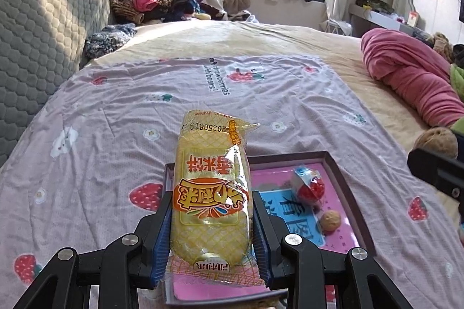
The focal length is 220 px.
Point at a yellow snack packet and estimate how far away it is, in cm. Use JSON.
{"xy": [210, 235], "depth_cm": 9.2}
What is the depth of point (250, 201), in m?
0.105
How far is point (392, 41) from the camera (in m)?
0.598
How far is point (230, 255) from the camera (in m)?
0.088
